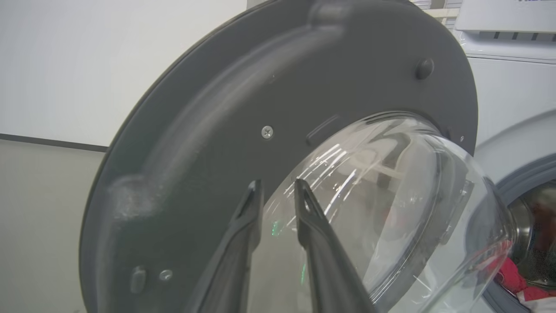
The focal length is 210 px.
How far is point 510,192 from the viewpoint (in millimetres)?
318

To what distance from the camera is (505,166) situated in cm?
32.1

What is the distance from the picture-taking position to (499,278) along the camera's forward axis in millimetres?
347
